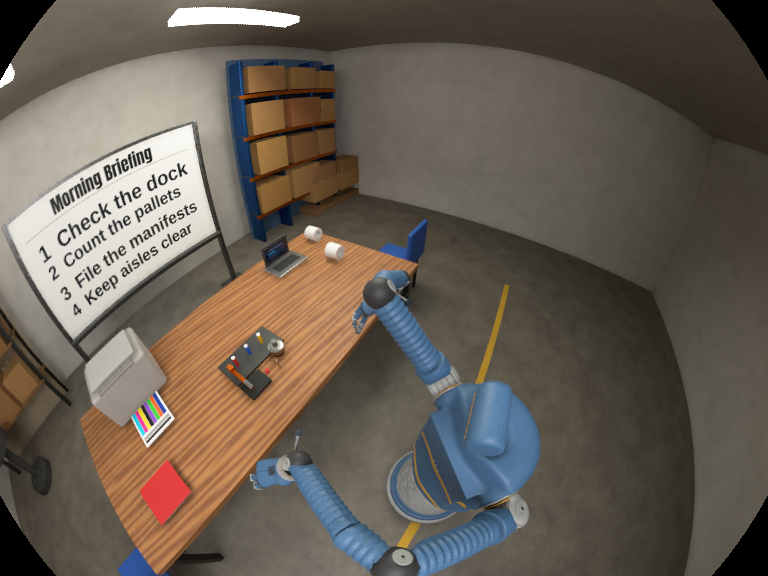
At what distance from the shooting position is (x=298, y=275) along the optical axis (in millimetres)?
2264

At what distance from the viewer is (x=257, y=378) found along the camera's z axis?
56.04 inches

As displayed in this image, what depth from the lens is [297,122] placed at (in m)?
3.590

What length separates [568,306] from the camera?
3.103 m

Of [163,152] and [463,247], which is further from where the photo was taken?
[463,247]

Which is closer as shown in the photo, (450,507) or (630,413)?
(450,507)

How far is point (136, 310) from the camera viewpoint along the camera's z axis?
107.34 inches

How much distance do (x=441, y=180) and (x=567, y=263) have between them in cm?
289.7

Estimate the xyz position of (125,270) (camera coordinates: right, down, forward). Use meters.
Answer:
(-2.646, -0.179, 1.760)

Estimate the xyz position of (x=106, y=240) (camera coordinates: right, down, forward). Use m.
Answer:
(-2.658, -0.455, 1.475)

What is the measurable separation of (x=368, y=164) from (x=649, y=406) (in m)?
6.542

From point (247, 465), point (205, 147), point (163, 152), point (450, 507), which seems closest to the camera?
point (450, 507)

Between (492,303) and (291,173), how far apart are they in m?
3.761

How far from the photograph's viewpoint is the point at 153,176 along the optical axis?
68.50 inches

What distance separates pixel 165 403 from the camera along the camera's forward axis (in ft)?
3.923

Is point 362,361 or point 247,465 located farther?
point 362,361

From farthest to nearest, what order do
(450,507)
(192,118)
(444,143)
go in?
(444,143) > (192,118) > (450,507)

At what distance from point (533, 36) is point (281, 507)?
553.9 cm

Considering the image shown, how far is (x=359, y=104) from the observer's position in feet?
15.034

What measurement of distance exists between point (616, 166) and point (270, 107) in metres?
5.653

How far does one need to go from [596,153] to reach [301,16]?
482.1cm

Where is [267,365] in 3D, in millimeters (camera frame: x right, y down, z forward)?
(-753, 501, 1537)

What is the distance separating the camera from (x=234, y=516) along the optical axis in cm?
121.6
